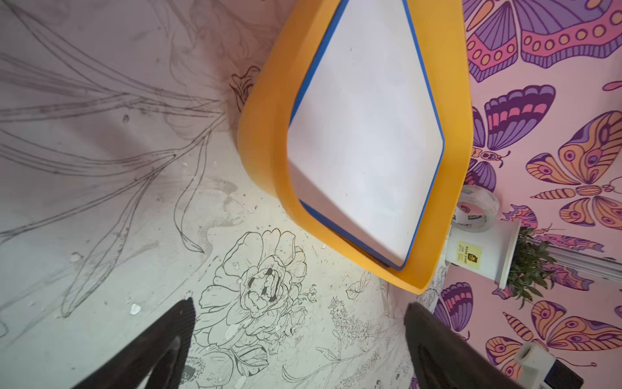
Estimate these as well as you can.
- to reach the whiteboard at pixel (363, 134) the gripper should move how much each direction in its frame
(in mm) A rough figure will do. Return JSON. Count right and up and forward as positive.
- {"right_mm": 59, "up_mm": 39, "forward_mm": 143}
